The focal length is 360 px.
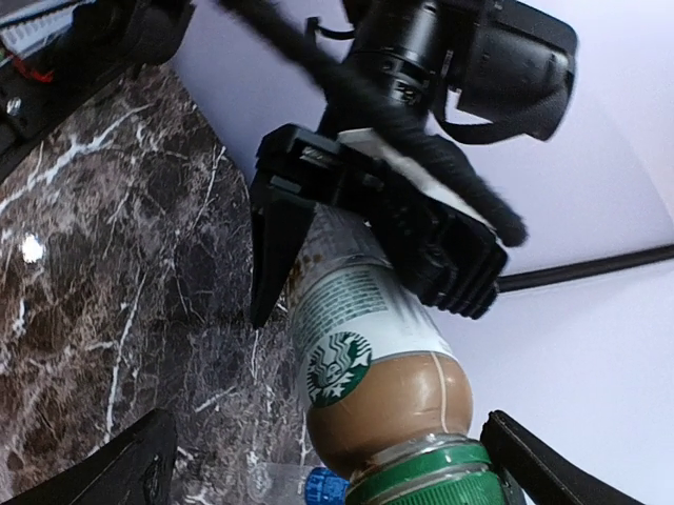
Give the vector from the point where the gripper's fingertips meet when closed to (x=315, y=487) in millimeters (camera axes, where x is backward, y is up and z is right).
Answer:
(-306, -251, -16)

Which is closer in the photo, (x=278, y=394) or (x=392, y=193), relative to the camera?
(x=392, y=193)

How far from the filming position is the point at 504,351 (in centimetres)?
68.8

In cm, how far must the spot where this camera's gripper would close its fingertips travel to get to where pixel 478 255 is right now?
6.6

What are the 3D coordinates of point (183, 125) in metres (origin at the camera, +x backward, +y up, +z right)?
(-0.451, 0.177, -0.198)

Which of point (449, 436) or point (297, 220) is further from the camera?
point (297, 220)

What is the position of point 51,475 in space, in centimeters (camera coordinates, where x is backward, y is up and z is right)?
(-20.3, -18.9, -23.5)

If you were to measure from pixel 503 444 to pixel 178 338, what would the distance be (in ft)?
1.27

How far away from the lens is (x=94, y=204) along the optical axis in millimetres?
308

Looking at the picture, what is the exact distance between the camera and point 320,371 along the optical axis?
0.318 ft

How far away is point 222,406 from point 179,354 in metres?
0.10

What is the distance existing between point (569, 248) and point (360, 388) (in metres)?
0.80

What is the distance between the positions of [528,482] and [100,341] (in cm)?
35.1

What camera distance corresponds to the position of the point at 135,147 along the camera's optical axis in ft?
1.20

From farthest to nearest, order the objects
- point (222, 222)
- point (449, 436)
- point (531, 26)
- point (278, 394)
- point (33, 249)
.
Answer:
point (278, 394), point (222, 222), point (33, 249), point (531, 26), point (449, 436)

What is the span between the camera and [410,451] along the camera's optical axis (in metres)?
0.07

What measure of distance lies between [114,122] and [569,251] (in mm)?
871

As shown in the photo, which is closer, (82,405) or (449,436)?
(449,436)

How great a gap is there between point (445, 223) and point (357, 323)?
3.8 cm

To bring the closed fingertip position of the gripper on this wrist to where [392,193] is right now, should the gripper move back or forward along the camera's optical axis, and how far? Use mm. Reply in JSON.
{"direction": "forward", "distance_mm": 25}

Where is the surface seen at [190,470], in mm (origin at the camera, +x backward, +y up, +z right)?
(-354, -258, -163)

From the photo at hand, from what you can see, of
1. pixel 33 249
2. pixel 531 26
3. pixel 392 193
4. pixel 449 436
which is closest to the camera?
pixel 449 436

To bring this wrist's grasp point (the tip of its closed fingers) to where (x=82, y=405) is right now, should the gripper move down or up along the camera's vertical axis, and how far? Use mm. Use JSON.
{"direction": "down", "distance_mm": 86}

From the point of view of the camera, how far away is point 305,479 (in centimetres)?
41.5

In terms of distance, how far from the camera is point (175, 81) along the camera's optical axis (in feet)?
1.45

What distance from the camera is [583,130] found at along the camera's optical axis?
471 millimetres

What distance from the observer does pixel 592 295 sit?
667mm
